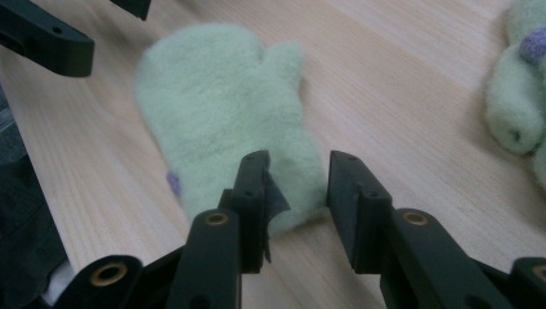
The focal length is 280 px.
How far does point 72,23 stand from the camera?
8.24 inches

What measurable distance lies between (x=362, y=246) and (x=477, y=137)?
0.087 metres

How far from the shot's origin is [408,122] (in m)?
0.128

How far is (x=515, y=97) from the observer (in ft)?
0.367

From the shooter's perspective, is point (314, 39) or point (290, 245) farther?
point (314, 39)

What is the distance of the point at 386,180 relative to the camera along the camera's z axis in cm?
11.9

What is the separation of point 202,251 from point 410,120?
112 mm

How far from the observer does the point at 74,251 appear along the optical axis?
133 millimetres

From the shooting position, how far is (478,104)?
125 mm

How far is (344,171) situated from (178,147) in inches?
3.16

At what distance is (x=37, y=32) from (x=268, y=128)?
96mm

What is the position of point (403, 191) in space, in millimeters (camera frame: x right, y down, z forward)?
(55, 15, 116)

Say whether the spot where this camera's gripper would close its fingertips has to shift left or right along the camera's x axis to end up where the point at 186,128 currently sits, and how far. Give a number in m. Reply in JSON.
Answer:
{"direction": "left", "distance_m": 0.050}

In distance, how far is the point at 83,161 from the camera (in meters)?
0.154

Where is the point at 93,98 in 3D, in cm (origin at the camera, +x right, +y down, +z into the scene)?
(-11.1, -3.5, 17.2)

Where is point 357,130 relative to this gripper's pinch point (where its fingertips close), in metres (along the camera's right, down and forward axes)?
(0.031, -0.018, 0.019)

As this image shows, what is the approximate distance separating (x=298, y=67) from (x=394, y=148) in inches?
2.33

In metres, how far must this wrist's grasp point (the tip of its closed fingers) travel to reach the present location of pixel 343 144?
0.031

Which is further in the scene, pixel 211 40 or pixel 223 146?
pixel 211 40

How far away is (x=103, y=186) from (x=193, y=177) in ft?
0.225

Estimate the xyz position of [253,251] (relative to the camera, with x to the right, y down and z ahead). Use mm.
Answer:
(-5, 24, 69)

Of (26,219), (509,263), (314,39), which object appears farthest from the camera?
(26,219)

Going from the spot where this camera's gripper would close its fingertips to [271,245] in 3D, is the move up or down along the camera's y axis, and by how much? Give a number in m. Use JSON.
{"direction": "down", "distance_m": 0.031}

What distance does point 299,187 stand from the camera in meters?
0.097

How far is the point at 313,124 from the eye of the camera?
137 millimetres

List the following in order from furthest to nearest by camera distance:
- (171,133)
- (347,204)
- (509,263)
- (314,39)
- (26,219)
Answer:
1. (26,219)
2. (314,39)
3. (171,133)
4. (509,263)
5. (347,204)

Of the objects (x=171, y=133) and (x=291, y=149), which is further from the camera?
(x=171, y=133)
